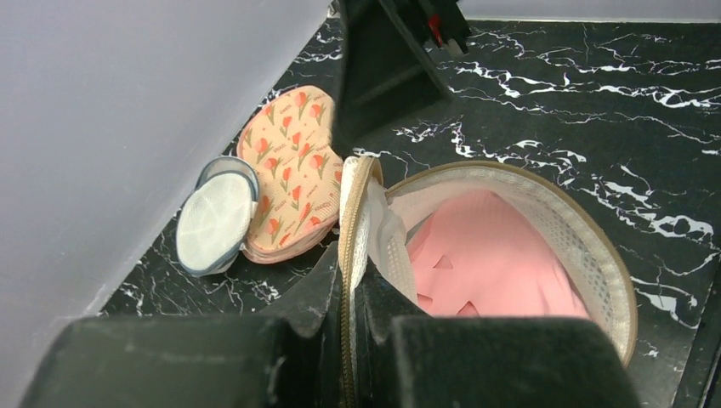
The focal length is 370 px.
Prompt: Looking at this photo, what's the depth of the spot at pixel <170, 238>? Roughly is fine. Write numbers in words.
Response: Sixty-three centimetres.

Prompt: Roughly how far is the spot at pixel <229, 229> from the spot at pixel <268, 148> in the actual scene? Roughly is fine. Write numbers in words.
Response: Sixteen centimetres.

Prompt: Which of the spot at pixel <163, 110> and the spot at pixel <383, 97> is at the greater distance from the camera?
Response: The spot at pixel <163, 110>.

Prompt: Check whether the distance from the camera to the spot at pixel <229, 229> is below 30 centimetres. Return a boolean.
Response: False

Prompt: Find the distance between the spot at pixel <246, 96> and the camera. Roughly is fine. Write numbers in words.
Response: Seventy-three centimetres.

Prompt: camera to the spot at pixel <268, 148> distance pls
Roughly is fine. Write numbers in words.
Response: Sixty centimetres.

